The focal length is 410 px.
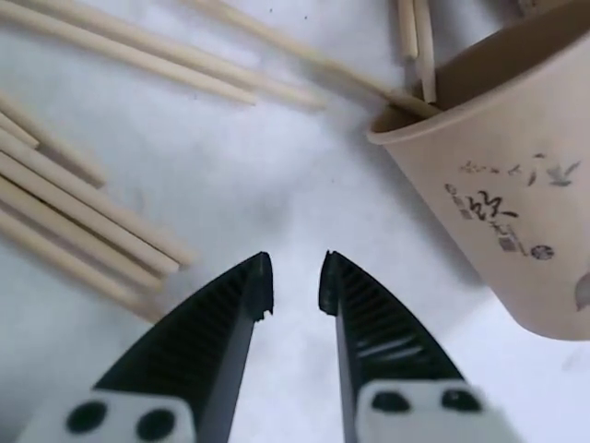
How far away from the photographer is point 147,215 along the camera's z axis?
0.485 ft

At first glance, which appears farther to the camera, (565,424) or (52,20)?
(565,424)

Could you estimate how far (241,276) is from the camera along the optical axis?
0.400ft

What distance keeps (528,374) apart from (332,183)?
4.93 inches

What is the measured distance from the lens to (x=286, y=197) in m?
0.163

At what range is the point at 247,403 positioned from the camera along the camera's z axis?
0.156m

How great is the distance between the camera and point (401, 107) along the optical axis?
173mm

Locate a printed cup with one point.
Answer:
[502,185]

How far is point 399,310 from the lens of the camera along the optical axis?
103mm

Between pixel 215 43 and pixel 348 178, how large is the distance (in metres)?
0.072

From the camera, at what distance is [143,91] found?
0.149m

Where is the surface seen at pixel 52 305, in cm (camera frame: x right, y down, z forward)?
(-8.5, 2.8, 14.1)

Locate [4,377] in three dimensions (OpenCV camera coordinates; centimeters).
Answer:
(-9.9, 5.1, 13.6)

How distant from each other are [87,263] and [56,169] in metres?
0.033

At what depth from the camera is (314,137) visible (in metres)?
0.167

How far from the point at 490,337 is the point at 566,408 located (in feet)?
0.188
